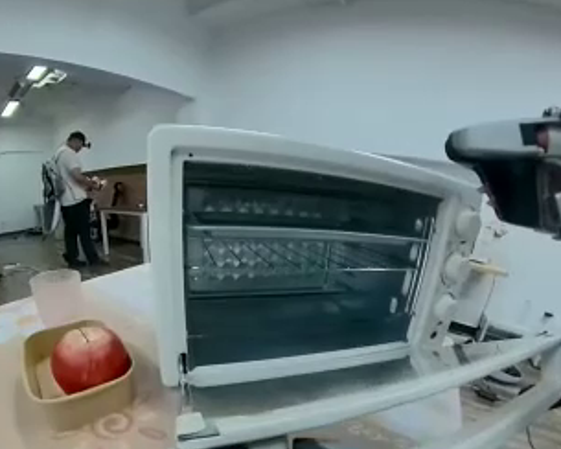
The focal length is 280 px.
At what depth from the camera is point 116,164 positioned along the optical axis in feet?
14.982

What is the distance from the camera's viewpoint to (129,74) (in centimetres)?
257.9

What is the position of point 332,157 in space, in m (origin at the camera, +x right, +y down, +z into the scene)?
(0.050, -0.067, 0.280)

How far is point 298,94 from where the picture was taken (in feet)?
9.678

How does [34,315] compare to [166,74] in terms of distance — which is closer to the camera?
[34,315]

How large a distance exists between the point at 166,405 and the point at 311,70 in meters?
3.198

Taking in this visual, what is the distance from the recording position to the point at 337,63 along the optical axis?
107.45 inches

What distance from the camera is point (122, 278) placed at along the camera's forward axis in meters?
0.650

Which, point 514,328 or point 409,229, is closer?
point 409,229

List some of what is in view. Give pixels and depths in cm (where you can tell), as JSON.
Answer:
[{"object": "bar", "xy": [418, 394]}, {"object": "apple", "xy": [87, 361], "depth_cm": 20.6}]

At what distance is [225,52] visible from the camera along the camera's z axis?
131.22 inches

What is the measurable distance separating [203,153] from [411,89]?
2.782m

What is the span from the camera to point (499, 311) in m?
2.028

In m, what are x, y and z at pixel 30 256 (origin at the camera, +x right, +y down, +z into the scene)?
(-3.907, 0.247, 3.479)

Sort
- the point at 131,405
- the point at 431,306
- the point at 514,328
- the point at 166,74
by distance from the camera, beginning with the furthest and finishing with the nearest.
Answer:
the point at 166,74 > the point at 514,328 > the point at 431,306 > the point at 131,405

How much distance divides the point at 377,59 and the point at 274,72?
3.544 ft

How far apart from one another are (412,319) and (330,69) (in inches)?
116.17

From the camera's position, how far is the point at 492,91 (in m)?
2.098
